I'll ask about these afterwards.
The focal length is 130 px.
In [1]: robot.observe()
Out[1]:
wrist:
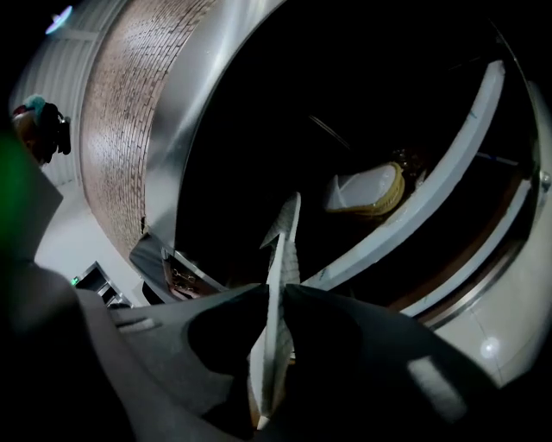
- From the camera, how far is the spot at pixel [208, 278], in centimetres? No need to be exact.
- About 21cm.
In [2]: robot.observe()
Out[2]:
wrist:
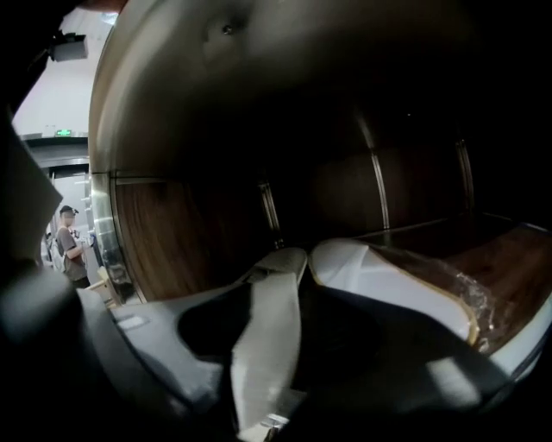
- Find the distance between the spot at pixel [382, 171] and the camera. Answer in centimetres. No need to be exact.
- It's roughly 30cm from the lens.
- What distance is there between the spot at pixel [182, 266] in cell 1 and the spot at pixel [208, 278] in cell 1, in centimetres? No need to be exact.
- approx 11cm
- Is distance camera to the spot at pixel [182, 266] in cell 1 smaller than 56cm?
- yes
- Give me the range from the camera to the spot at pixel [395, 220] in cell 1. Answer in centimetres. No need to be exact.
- The spot at pixel [395, 220] in cell 1 sits about 13cm away.
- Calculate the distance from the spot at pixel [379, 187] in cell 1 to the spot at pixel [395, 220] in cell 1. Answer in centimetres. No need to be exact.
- It's about 5cm.
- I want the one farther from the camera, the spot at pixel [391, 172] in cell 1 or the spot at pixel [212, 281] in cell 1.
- The farther one is the spot at pixel [212, 281] in cell 1.
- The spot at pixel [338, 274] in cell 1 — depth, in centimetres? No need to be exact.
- 18cm from the camera.
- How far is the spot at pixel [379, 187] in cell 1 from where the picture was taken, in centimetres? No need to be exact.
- Its depth is about 15cm.
